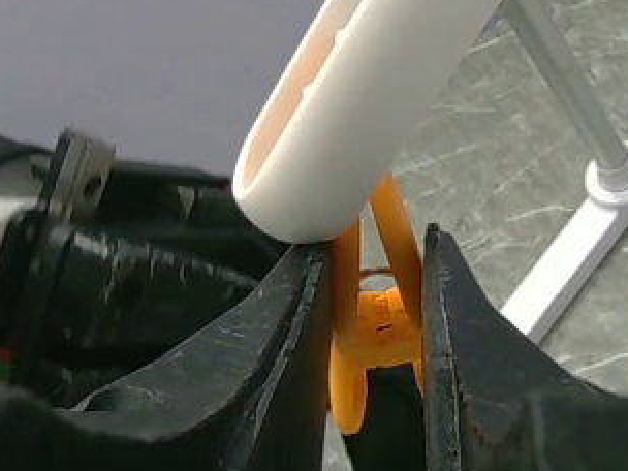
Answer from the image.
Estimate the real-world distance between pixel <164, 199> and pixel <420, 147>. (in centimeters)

53.7 cm.

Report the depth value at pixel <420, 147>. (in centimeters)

74.4 cm.

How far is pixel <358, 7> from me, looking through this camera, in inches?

5.0 in.

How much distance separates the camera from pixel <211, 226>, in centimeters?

23.4 cm.

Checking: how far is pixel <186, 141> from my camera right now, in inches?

32.4 in.

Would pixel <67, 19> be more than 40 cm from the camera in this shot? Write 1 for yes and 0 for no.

1

